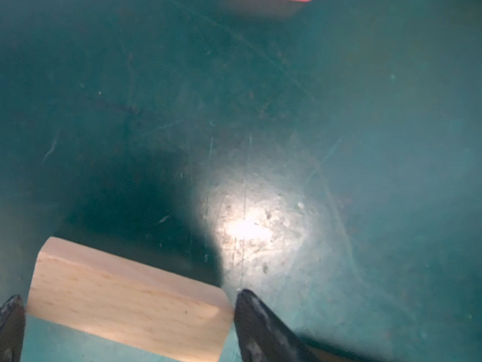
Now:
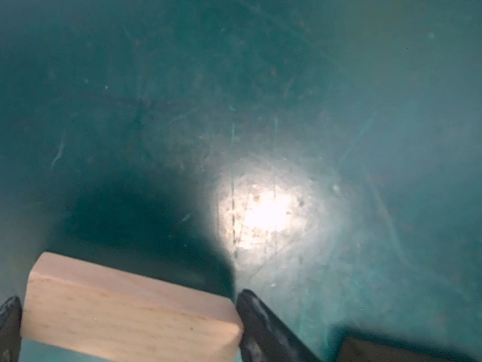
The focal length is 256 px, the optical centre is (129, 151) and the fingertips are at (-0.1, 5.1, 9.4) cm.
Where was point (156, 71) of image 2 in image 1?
[146, 83]
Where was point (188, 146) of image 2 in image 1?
[169, 154]
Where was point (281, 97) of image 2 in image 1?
[257, 118]
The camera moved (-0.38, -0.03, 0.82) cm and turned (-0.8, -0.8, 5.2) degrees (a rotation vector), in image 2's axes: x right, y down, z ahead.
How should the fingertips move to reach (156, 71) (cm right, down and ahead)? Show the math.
Match in image 1: (146, 83)
Lens distortion: small
Without the rotation = (146, 83) rotated by (0.8, 0.8, -5.2) degrees = (143, 78)
Disparity in x = 143 - 156 = -13 px
Pixels from centre = 143 - 129 = 14 px
Depth = (focal length * move right - pixels from centre * move ahead) / disparity = (256 * (-0.38) - 14 * 0.82) / (-13) = (-97.28 - 11.48) / (-13) = -108.76 / (-13) = 8.4 cm
Right of the camera = (x - centre x) * depth / focal length = (156 - 129) * 8.4 / 256 = 0.9 cm
Down from the camera = (y - centre y) * depth / focal length = (71 - 151) * 8.4 / 256 = -2.6 cm
Offset = (right, down, depth) - fingertips = (0.9, -2.6, 8.4) - (-0.1, 5.1, 9.4) = (1.0, -7.7, -1.0) cm
Would the fingertips close on that exact spot? no
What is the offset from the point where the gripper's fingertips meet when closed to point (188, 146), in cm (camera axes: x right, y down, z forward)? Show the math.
Match in image 1: (169, 154)
Lens distortion: small
Without the rotation = (169, 154) rotated by (0.8, 0.8, -5.2) degrees = (173, 147)
Disparity in x = 173 - 188 = -15 px
Pixels from centre = 173 - 129 = 44 px
Depth = (focal length * move right - pixels from centre * move ahead) / disparity = (256 * (-0.38) - 44 * 0.82) / (-15) = (-97.28 - 36.08) / (-15) = -133.36 / (-15) = 8.9 cm
Right of the camera = (x - centre x) * depth / focal length = (188 - 129) * 8.9 / 256 = 2.1 cm
Down from the camera = (y - centre y) * depth / focal length = (146 - 151) * 8.9 / 256 = -0.2 cm
Offset = (right, down, depth) - fingertips = (2.1, -0.2, 8.9) - (-0.1, 5.1, 9.4) = (2.2, -5.3, -0.5) cm
Would the fingertips close on that exact spot? no
